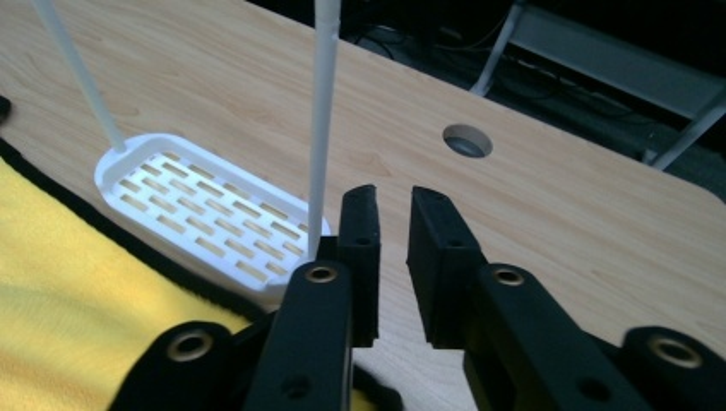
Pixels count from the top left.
Pixel 310,213 has a depth from the camera of 185 millimeters.
Of pixel 697,112 and pixel 428,346, nearest the camera position is pixel 428,346.
The actual distance between pixel 524,298 and pixel 232,279 is close to 192 millimeters.
The estimated depth of pixel 456,247 from the camera is 77 millimeters.
Pixel 524,298 lies at roughly 65 millimeters from the camera.
